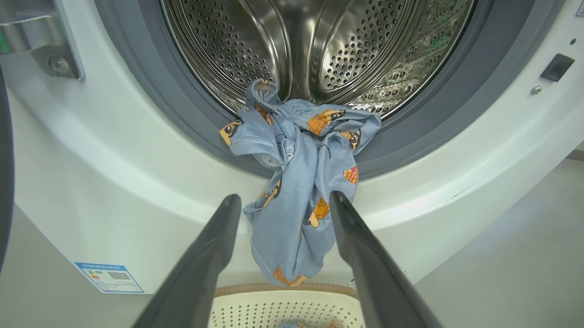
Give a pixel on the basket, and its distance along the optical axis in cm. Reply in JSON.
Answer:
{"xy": [273, 314], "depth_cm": 35.0}

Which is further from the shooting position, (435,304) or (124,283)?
(435,304)

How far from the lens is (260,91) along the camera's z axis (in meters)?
0.28

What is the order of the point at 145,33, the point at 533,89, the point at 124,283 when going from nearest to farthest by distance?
the point at 145,33 → the point at 533,89 → the point at 124,283

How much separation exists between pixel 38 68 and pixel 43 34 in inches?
1.14

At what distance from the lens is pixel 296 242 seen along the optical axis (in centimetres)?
20.3

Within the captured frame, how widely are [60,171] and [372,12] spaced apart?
57.3 cm

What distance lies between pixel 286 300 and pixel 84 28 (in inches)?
14.74

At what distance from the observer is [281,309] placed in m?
0.34

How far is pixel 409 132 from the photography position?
0.777ft

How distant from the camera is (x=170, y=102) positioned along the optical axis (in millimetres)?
175

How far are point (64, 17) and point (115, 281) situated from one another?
344 mm

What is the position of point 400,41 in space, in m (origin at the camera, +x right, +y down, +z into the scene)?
(0.247, -0.259, 0.494)

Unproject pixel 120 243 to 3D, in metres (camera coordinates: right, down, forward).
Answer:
(-0.194, 0.099, 0.254)

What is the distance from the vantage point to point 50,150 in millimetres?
171

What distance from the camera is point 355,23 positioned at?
486 mm

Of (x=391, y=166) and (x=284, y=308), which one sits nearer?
(x=391, y=166)

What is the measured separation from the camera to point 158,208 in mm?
222
